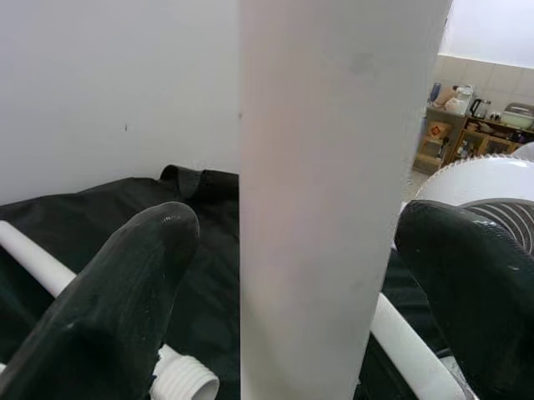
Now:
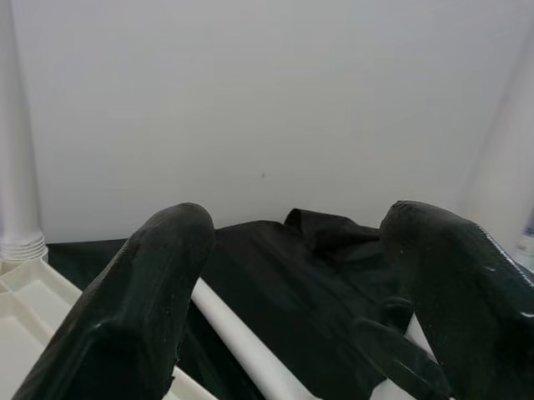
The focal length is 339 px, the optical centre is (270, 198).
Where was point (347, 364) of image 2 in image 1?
[225, 315]
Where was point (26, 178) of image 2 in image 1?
out of view
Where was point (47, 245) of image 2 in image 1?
out of view
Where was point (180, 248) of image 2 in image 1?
on the gripper
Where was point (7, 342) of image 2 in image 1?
out of view
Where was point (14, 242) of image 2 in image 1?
out of view
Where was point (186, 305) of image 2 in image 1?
on the gripper
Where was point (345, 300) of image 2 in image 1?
[224, 252]
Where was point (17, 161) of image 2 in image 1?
out of view
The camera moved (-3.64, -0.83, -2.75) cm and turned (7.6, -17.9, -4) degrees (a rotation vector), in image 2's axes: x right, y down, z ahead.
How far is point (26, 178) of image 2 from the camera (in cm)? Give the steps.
Match in image 1: out of view, so can't triangulate
Depth ≈ 41.3 cm
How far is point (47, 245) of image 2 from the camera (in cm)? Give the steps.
Match in image 1: out of view, so can't triangulate
Depth ≈ 48.4 cm
